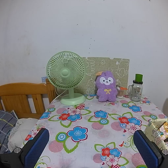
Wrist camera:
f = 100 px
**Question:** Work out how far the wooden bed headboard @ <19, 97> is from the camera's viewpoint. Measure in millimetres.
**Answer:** Approximately 800mm.

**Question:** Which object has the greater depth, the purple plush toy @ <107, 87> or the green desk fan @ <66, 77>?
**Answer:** The purple plush toy.

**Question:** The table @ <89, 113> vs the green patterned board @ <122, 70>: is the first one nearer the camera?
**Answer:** Yep.

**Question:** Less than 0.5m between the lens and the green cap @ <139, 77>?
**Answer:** Nope.

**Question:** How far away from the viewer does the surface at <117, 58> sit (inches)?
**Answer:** Approximately 28.0in.

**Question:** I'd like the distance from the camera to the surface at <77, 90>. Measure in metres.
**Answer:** Approximately 0.790m.

